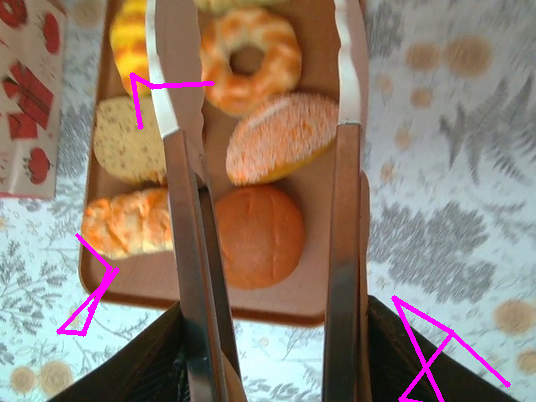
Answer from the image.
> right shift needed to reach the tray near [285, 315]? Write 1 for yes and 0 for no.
1
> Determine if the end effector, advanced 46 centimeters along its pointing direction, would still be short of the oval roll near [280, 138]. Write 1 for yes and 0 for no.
0
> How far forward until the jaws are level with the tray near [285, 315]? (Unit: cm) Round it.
16
